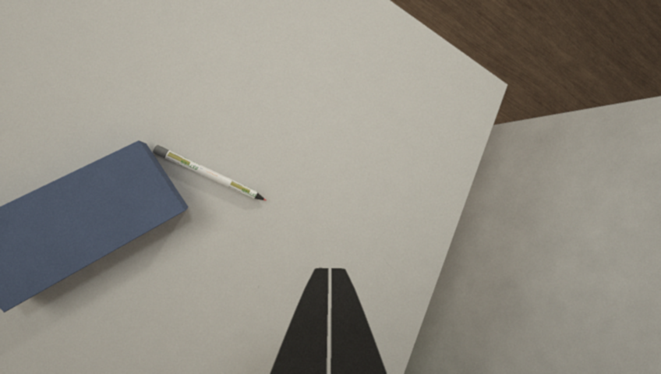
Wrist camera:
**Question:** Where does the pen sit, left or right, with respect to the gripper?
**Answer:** left

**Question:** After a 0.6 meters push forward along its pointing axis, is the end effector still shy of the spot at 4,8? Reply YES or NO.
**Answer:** NO

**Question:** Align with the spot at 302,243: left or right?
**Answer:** left

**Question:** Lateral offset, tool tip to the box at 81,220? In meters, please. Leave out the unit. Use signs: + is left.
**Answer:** 0.248

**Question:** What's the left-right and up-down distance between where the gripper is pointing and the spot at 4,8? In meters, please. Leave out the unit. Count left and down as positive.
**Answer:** 0.329, -0.121

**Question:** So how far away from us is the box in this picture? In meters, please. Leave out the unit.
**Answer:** 0.311

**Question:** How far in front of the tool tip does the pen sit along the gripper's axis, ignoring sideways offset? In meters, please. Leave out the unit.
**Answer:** 0.260

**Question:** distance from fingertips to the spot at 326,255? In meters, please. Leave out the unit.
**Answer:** 0.336

